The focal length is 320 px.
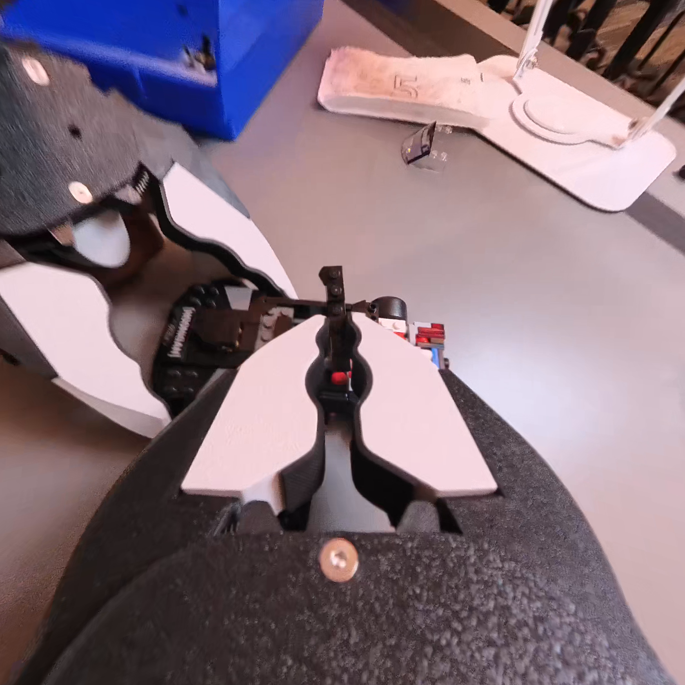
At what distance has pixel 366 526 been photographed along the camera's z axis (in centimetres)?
15.7

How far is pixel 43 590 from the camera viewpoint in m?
0.135

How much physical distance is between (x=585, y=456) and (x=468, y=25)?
54.2cm

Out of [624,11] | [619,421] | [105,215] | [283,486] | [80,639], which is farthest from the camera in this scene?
[624,11]

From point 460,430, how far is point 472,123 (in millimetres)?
337

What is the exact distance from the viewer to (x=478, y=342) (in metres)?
0.209

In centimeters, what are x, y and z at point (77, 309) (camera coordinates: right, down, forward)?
(-10.3, -1.3, 12.1)

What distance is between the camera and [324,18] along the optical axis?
386 millimetres

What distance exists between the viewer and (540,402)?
19.4 centimetres

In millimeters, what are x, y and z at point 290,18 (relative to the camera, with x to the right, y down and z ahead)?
(-50, -310, 297)

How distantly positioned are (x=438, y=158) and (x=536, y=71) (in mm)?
237

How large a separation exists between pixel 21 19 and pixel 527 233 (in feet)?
1.460

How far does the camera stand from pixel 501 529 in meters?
0.058

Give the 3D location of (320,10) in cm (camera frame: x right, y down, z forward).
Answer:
(-2.6, -39.4, 36.9)

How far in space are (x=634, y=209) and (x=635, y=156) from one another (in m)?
0.078

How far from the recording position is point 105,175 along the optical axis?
12.3cm

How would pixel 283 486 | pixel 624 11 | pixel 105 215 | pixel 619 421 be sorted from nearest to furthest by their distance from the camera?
pixel 283 486 < pixel 105 215 < pixel 619 421 < pixel 624 11

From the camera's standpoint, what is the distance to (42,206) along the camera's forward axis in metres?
0.111

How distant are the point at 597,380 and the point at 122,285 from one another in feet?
1.020

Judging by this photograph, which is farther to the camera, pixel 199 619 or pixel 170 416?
pixel 170 416

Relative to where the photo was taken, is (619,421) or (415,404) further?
(619,421)

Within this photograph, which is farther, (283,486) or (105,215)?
(105,215)

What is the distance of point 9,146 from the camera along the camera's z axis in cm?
10.6
